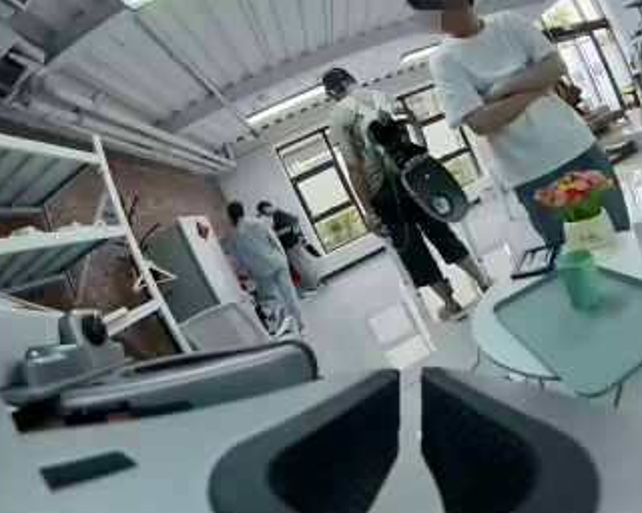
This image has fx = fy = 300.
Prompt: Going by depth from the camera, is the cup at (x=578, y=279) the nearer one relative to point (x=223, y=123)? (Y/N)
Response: Y

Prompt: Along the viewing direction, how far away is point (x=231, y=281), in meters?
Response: Estimated at 2.765 m.

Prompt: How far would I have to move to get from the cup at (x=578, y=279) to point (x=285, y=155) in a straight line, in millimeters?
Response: roughly 4566 mm

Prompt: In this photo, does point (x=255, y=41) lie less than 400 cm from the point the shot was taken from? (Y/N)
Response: Y

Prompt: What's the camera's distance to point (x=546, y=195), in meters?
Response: 0.611 m.

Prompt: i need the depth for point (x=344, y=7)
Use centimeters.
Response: Around 244.9 cm.

